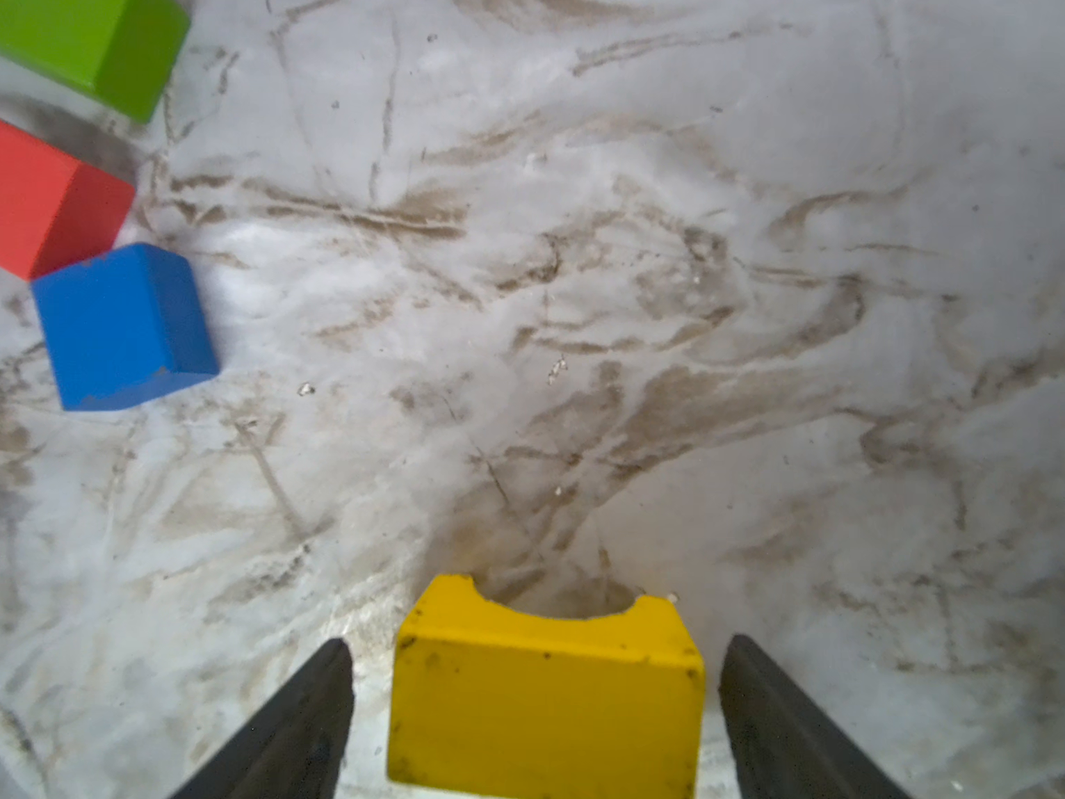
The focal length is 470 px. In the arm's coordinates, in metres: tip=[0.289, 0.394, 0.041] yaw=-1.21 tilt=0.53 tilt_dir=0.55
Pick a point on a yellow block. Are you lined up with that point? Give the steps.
Yellow block: at (541, 710)
Spot straight below the gripper: (533, 662)
Offset right in the image ≈ 0.003 m
Offset up in the image ≈ -0.004 m
Image right, in the arm's axes = (cos(yaw), sin(yaw)) = (cos(-1.21), sin(-1.21)) = (0.353, -0.936)
Image up, in the arm's axes = (-sin(yaw), cos(yaw)) = (0.936, 0.353)
Move = offset right × image right + offset up × image up = 0.003 × (0.353, -0.936) + (-0.004) × (0.936, 0.353) = (-0.003, -0.004) m
New position = tip + move = (0.289, 0.394) + (-0.003, -0.004) = (0.286, 0.390) m
Distance to move = √((-0.003)² + (-0.004)²) = 0.005 m
Lined up (within 0.02 m)? 0.005 < 0.02, so yes
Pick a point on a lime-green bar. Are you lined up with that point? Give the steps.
Lime-green bar: at (96, 35)
Spot straight below the gripper: (533, 662)
Offset right in the image ≈ -0.102 m
Offset up in the image ≈ 0.131 m
Image right, in the arm's axes = (cos(yaw), sin(yaw)) = (cos(-1.21), sin(-1.21)) = (0.353, -0.936)
Image up, in the arm's axes = (-sin(yaw), cos(yaw)) = (0.936, 0.353)
Move = offset right × image right + offset up × image up = -0.102 × (0.353, -0.936) + 0.131 × (0.936, 0.353) = (0.087, 0.142) m
New position = tip + move = (0.289, 0.394) + (0.087, 0.142) = (0.376, 0.536) m
Distance to move = √(0.087² + 0.142²) = 0.167 m
Lined up (within 0.02 m)? 0.167 ≥ 0.02, so no
